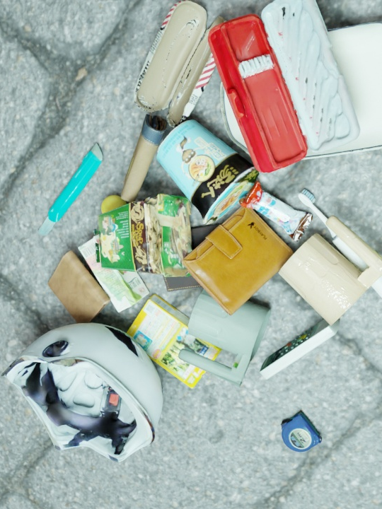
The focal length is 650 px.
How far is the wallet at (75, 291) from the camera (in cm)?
103.7
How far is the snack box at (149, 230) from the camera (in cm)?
94.5
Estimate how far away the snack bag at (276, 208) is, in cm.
92.8
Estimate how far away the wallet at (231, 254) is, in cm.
93.6
